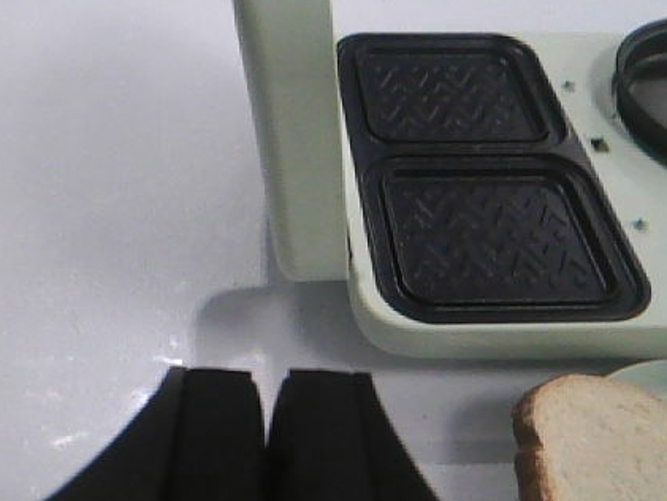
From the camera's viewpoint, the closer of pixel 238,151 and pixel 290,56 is pixel 290,56.
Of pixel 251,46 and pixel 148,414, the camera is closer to pixel 148,414.
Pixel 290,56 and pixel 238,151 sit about 283 mm from each other.
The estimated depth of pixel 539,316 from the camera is 386 mm.
